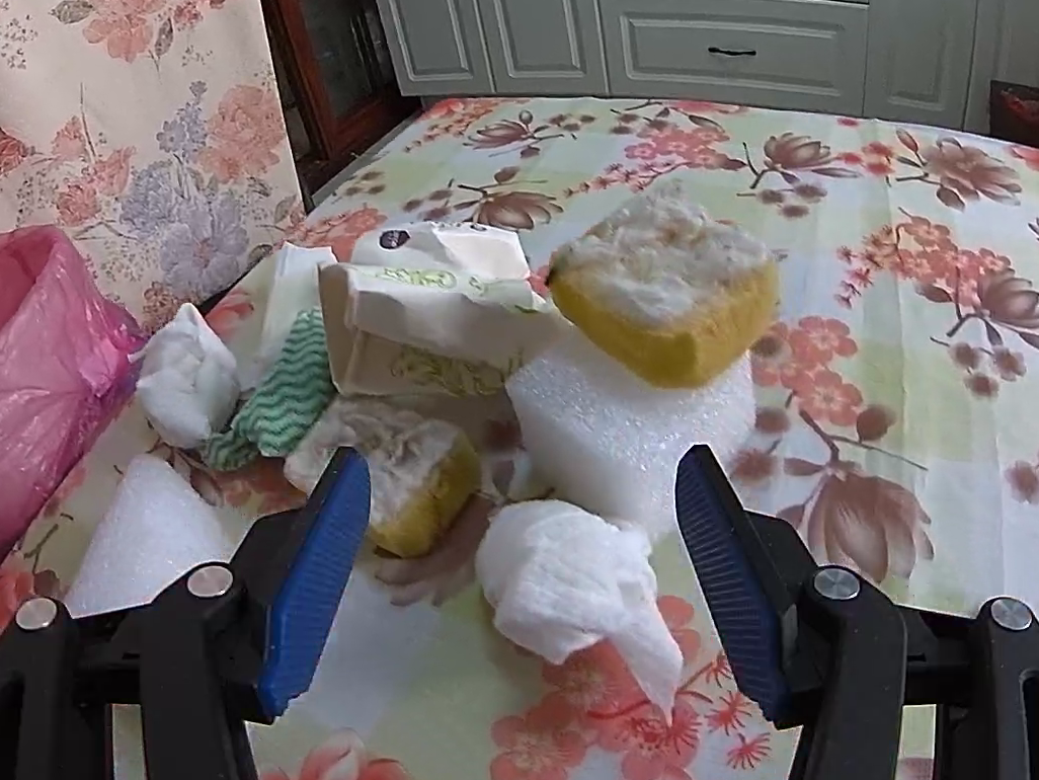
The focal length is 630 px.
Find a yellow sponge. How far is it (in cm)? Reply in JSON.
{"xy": [670, 290], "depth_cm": 17.9}
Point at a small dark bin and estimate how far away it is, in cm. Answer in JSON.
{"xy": [1025, 115], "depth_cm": 102.4}
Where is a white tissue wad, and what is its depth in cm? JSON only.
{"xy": [187, 390], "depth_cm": 25.8}
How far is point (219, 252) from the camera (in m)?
0.69
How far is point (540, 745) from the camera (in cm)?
15.5
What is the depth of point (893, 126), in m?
0.39
